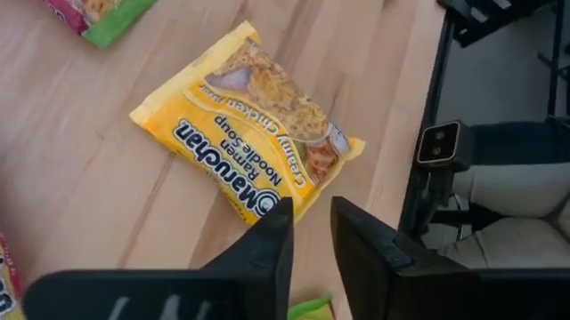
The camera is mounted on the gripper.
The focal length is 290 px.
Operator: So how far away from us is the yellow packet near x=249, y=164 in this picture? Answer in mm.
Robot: roughly 216 millimetres
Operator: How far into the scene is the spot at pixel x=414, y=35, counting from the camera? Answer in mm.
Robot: roughly 347 millimetres
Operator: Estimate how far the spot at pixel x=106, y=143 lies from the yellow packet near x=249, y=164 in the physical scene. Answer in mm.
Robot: roughly 105 millimetres
